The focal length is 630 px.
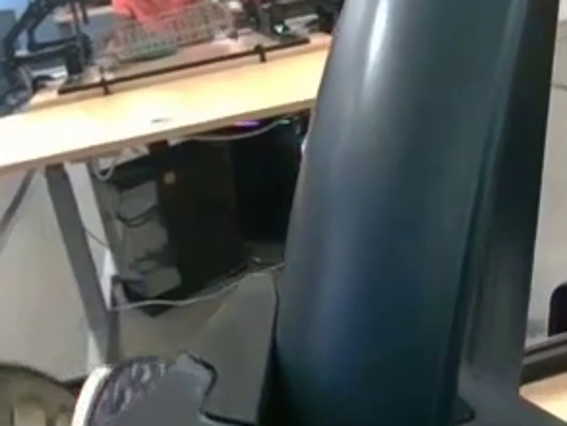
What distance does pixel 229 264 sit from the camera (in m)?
2.531

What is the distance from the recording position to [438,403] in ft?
0.210

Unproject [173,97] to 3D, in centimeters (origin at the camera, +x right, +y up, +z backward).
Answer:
(-36.7, 38.1, -204.4)

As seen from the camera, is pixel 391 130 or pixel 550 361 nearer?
pixel 391 130

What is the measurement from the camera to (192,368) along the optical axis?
71 millimetres

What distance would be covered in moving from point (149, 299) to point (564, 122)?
2.511 metres

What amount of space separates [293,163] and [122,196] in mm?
751

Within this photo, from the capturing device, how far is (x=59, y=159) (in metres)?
1.654

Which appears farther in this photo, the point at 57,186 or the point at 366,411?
the point at 57,186

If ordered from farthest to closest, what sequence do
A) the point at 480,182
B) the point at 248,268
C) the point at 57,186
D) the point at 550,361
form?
the point at 248,268 → the point at 57,186 → the point at 550,361 → the point at 480,182

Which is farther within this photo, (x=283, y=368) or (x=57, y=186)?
(x=57, y=186)

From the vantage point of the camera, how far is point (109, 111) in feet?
6.600

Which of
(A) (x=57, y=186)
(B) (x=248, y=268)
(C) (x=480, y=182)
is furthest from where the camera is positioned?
(B) (x=248, y=268)

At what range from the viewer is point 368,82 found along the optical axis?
0.232ft

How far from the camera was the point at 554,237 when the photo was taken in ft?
8.012

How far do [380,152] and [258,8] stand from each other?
9.335ft

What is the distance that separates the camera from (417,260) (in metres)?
0.065

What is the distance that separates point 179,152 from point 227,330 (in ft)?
7.378

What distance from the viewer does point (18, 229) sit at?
3.447m

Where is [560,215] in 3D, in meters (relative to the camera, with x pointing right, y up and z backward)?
(1.110, -0.009, -2.597)

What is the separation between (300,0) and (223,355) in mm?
2935

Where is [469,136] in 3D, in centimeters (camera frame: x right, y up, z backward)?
(1.9, 0.8, -6.5)

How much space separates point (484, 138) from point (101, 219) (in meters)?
2.426
